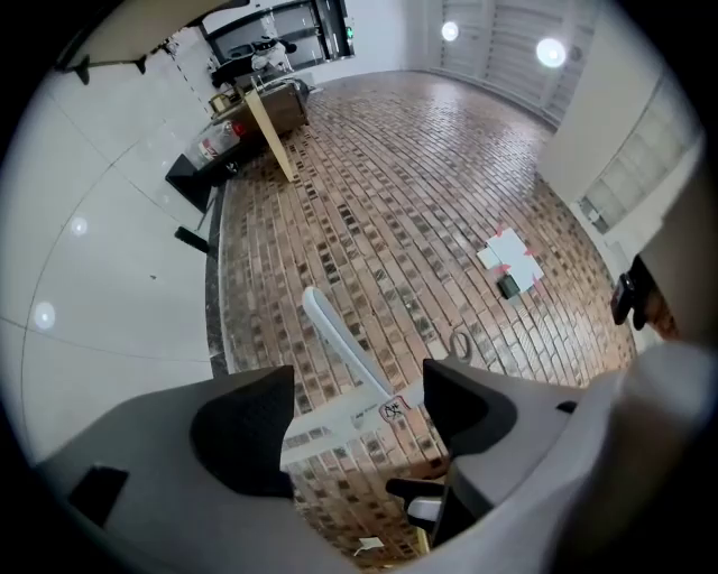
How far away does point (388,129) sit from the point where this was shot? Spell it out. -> one thousand one hundred thirty-seven millimetres
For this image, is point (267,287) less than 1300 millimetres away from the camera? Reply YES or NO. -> YES
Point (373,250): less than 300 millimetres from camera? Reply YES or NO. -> NO
